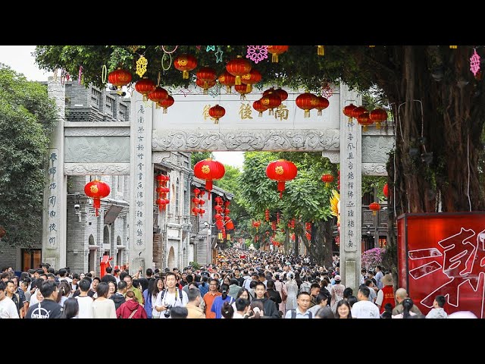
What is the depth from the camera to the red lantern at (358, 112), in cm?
1269.5
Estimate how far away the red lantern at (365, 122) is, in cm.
1269.5
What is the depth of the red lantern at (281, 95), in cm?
1191.4
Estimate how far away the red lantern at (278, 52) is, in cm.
864.8
